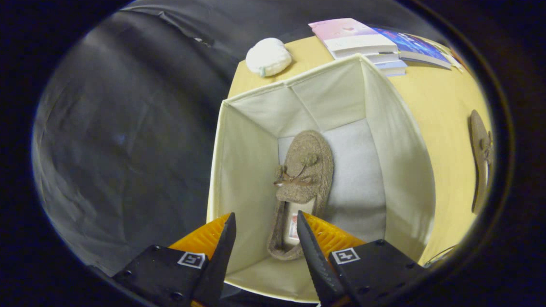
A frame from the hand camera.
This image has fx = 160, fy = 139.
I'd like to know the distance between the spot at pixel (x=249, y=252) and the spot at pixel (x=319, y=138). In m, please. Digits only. 0.220
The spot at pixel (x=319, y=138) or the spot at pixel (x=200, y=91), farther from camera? spot at pixel (x=200, y=91)
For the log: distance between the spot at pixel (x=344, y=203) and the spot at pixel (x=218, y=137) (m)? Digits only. 0.220
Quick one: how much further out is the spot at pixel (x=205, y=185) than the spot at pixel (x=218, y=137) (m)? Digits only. 0.354
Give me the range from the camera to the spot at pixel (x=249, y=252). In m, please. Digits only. 0.180
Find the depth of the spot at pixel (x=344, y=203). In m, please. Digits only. 0.226
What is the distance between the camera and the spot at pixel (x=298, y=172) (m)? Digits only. 0.234
